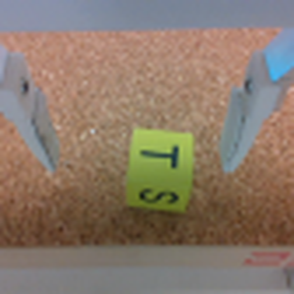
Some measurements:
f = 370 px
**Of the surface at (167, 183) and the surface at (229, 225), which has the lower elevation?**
The surface at (229, 225).

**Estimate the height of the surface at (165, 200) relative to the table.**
About 15 mm.

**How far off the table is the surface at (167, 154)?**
About 35 mm.

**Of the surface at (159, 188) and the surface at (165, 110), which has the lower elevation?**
The surface at (165, 110).

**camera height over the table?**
About 204 mm.

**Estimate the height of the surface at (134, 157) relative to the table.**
About 35 mm.

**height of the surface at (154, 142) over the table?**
About 35 mm.

